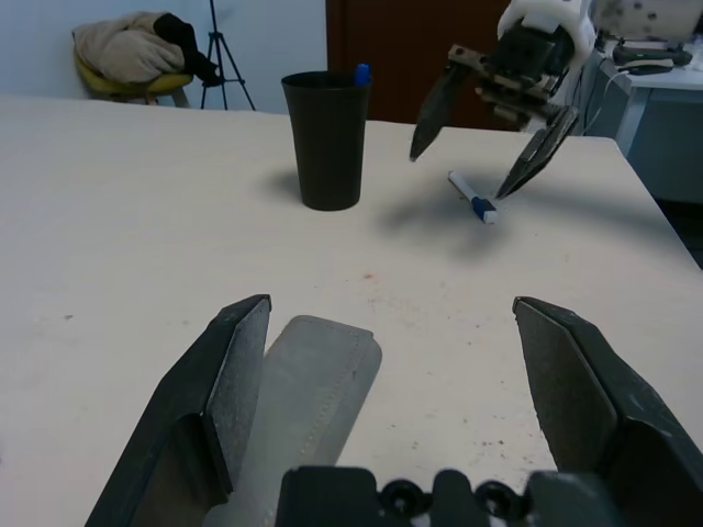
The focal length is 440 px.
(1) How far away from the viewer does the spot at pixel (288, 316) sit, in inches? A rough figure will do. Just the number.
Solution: 11
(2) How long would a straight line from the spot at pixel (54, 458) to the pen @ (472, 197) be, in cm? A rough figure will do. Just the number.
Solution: 37
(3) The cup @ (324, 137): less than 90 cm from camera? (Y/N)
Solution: Y.
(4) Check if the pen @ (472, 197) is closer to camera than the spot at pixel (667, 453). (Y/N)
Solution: N.
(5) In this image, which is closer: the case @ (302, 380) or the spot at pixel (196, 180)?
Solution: case @ (302, 380)
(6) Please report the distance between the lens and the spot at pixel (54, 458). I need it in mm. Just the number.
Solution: 200
